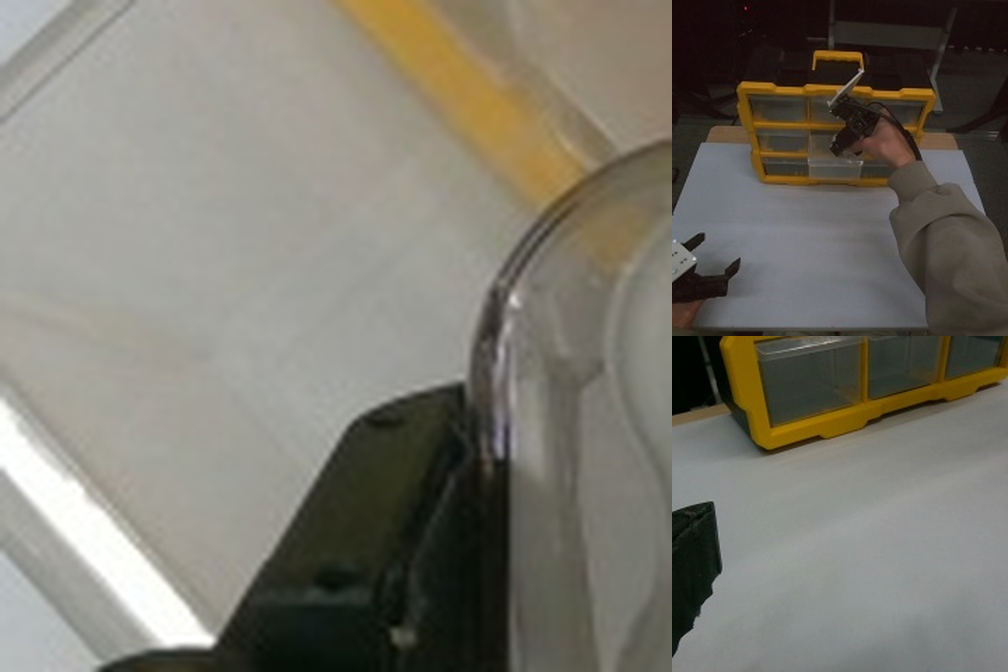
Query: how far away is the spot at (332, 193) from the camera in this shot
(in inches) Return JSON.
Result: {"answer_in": 12.5}
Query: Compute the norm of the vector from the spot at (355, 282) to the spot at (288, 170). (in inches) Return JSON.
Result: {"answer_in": 1.3}
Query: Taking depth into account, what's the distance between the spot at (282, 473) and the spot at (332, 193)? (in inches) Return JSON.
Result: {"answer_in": 2.8}
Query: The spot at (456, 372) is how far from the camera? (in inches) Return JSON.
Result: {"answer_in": 11.9}
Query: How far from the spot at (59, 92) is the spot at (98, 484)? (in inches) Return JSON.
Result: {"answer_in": 1.5}
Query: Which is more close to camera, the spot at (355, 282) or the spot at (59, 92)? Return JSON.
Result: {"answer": "spot at (59, 92)"}
